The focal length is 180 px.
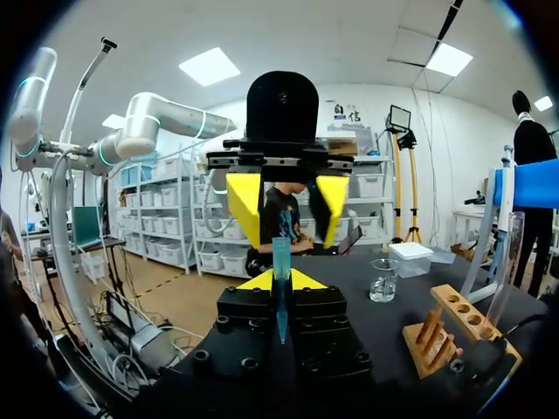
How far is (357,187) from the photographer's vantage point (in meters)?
1.777

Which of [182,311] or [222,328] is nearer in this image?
[222,328]

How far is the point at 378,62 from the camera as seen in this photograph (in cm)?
154.8

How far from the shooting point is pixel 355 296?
0.356m

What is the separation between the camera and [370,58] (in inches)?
59.21

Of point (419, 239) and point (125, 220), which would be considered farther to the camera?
point (125, 220)

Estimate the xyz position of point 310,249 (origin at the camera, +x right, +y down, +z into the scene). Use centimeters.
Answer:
(19.1, 31.5, 124.8)

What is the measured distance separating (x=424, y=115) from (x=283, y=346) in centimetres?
307.6

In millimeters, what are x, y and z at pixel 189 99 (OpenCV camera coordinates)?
(-1492, -1683, 2335)

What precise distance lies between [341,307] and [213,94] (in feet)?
10.061

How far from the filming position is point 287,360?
0.189 m

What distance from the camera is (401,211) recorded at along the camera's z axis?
200.7 centimetres

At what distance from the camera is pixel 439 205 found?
1884 mm

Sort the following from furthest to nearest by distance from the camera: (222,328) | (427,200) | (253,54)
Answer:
1. (427,200)
2. (253,54)
3. (222,328)

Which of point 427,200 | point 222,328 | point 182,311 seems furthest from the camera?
point 427,200

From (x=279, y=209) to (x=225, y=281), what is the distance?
138.6cm

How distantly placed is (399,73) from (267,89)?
2776 millimetres

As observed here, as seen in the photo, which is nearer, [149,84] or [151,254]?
[149,84]

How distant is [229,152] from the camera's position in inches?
6.14

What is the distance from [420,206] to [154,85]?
4049mm

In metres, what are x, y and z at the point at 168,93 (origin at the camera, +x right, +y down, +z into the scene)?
(-1.753, -1.682, 2.035)

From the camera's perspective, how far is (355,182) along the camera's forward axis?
1.834 meters

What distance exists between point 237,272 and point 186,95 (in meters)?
2.684
